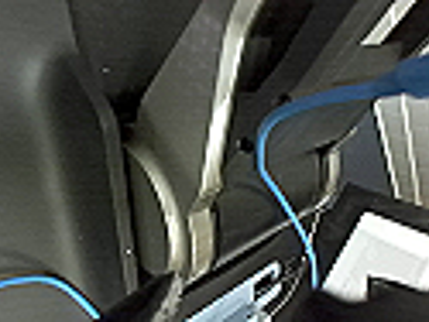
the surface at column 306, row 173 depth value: 9.9 inches.
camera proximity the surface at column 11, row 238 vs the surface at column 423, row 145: The surface at column 11, row 238.
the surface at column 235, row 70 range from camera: 5.9 inches.
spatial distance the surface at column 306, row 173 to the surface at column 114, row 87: 6.9 inches.
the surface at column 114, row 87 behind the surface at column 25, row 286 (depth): 2.0 inches.
